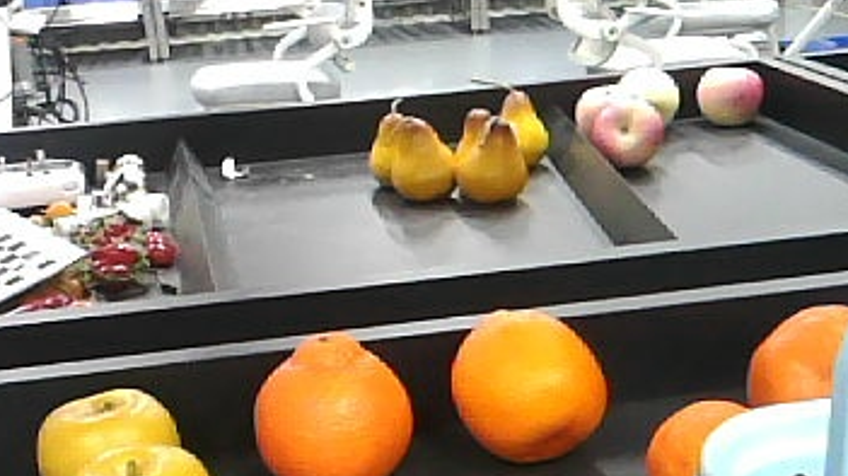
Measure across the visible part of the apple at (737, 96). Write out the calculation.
Actual size ≈ 7.8 cm
Endpoints: (697, 96), (762, 96)
Size in pixels = 762 - 697 = 65 px
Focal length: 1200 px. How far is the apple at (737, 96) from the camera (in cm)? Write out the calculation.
Depth = focal length · actual size / size in pixels = 1200 · 7.8 / 65 = 144.0 cm
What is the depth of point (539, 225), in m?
1.203
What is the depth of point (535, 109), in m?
1.534
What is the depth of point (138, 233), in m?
1.183
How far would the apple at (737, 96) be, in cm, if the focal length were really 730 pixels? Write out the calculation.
Depth = focal length · actual size / size in pixels = 730 · 7.8 / 65 = 87.6 cm
